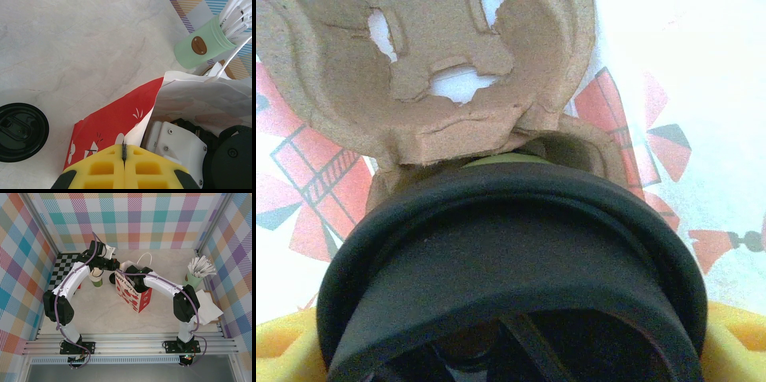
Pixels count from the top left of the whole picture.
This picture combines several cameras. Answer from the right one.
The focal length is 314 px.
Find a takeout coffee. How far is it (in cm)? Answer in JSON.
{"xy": [511, 239], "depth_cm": 5.8}
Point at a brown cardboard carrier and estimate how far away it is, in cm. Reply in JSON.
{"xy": [455, 71], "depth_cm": 12.1}
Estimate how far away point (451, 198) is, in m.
0.06
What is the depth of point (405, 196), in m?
0.06
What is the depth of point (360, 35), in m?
0.11
